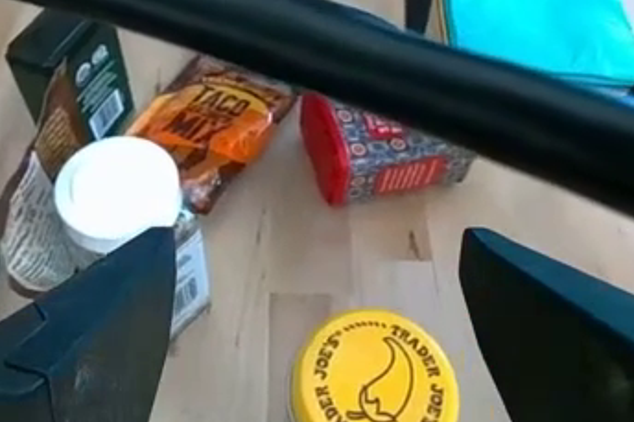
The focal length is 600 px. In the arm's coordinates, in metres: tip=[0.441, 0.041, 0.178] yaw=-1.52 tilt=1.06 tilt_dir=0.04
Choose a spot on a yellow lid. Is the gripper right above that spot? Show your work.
Yellow lid: pixel (375, 389)
Spot straight below the gripper: (295, 394)
Offset right in the picture ≈ 0.023 m
Offset up in the picture ≈ 0.002 m
Picture right, in the arm's axes = (cos(yaw), sin(yaw)) = (cos(-1.52), sin(-1.52)) = (0.051, -0.999)
Picture up, in the arm's axes = (-sin(yaw), cos(yaw)) = (0.999, 0.051)
Move = offset right · picture right + offset up · picture up = 0.023 · (0.051, -0.999) + 0.002 · (0.999, 0.051) = (0.003, -0.023) m
Target = tip + move = (0.441, 0.041) + (0.003, -0.023) = (0.444, 0.018) m
Distance to move = √(0.003² + (-0.023)²) = 0.023 m
Lined up (within 0.02 m)? 0.023 ≥ 0.02, so no
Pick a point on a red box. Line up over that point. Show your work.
Red box: pixel (375, 159)
Spot straight below the gripper: (295, 394)
Offset right in the picture ≈ 0.049 m
Offset up in the picture ≈ 0.137 m
Picture right, in the arm's axes = (cos(yaw), sin(yaw)) = (cos(-1.52), sin(-1.52)) = (0.051, -0.999)
Picture up, in the arm's axes = (-sin(yaw), cos(yaw)) = (0.999, 0.051)
Move = offset right · picture right + offset up · picture up = 0.049 · (0.051, -0.999) + 0.137 · (0.999, 0.051) = (0.139, -0.042) m
Target = tip + move = (0.441, 0.041) + (0.139, -0.042) = (0.580, -0.001) m
Distance to move = √(0.139² + (-0.042)²) = 0.145 m
Lined up before moving (within 0.02 m)? 0.145 ≥ 0.02, so no
